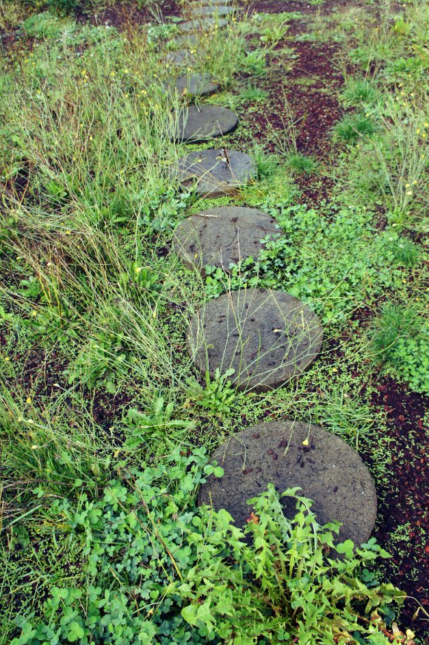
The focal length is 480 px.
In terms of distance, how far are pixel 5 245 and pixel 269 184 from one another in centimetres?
183

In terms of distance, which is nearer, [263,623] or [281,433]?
[263,623]

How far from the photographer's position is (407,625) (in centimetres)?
160

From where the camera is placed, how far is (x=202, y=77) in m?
4.58

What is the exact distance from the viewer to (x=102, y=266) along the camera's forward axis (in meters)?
2.68

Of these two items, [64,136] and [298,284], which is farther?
[64,136]

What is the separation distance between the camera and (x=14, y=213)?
111 inches

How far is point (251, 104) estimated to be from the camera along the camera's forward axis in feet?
14.2

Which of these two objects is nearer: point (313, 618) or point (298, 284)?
point (313, 618)

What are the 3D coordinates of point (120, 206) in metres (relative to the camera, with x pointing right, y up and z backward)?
(-0.63, 0.79, -3.22)

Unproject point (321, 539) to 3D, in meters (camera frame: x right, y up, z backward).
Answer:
(0.35, -0.71, -1.56)

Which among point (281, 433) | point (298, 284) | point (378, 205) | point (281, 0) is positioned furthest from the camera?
point (281, 0)

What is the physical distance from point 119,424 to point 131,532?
55 cm

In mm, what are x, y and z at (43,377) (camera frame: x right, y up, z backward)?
(-887, -284, -2474)

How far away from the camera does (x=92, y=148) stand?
3455mm

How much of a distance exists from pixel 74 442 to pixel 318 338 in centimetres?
125

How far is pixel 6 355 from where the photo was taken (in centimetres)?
258

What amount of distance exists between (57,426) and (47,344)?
0.62 meters

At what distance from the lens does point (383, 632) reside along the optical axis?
1.48 meters

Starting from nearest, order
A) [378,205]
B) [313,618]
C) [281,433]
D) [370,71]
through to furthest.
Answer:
[313,618]
[281,433]
[378,205]
[370,71]

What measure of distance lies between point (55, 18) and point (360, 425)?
6.53 meters

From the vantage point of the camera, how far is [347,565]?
1560mm

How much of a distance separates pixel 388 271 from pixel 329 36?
3.63 m
